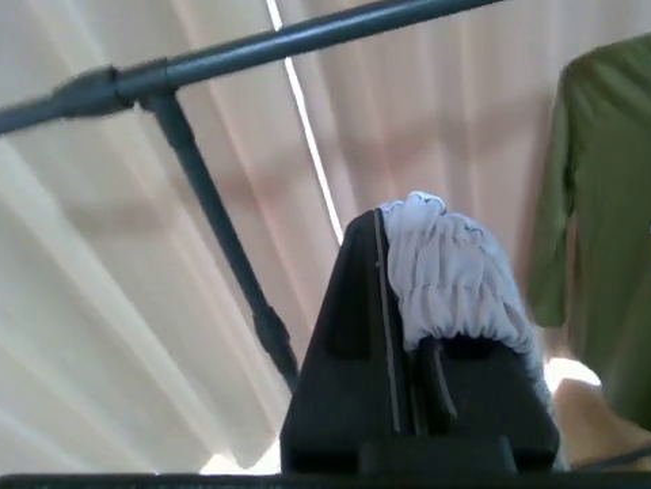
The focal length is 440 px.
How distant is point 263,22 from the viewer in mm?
538

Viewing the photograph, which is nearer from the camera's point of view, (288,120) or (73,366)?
(288,120)

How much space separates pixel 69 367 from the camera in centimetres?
91.1

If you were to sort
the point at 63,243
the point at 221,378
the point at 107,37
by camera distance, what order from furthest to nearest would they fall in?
the point at 221,378 > the point at 63,243 > the point at 107,37

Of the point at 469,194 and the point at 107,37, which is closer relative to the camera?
the point at 107,37

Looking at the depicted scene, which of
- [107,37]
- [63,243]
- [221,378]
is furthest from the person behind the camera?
[221,378]

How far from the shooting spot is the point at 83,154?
0.657 m

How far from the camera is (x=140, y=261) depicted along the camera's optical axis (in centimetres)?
78.7

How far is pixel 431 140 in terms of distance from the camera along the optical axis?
67.2cm

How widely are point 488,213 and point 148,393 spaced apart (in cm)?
84.4

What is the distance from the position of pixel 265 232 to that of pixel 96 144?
0.976 ft

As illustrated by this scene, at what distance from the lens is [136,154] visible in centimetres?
68.5

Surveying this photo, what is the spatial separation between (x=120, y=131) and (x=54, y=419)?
698 mm

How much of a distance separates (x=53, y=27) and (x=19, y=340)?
1.939 feet

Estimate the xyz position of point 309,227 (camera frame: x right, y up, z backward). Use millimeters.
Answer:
(-26, 31, -799)

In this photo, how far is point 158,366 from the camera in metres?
0.966

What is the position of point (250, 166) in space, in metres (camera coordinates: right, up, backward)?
(-0.119, 0.126, -0.721)

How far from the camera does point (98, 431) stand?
1051mm

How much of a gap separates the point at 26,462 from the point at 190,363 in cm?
45.9

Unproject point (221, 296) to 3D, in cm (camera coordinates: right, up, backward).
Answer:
(-20.5, -10.4, -89.8)

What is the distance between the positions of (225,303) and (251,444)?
20.66 inches

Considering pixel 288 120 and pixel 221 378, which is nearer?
pixel 288 120

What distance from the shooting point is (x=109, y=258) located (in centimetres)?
75.7
